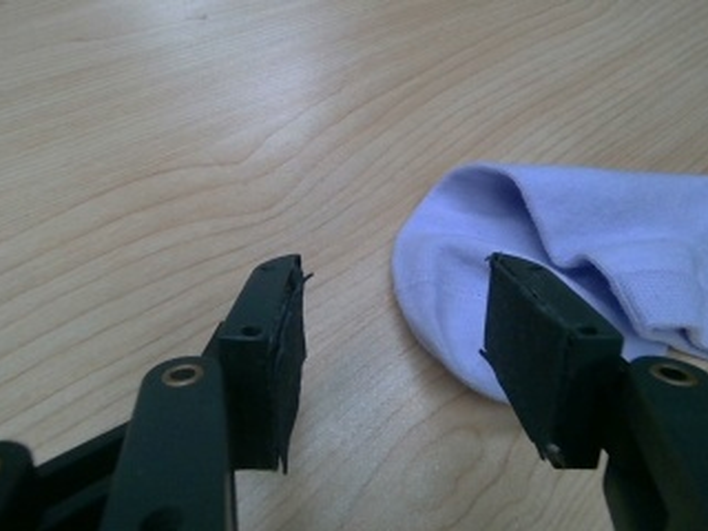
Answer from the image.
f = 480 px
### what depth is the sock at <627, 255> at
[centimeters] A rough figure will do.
The camera is 14cm from the sock at <627, 255>.

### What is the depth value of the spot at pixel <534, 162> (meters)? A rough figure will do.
I'd say 0.18m.

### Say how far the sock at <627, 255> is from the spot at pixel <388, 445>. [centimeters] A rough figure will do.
approx 9cm

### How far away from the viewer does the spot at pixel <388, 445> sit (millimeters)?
Around 118mm.

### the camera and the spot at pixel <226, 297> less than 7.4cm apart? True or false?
False.

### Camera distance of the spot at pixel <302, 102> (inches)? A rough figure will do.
Close to 8in.

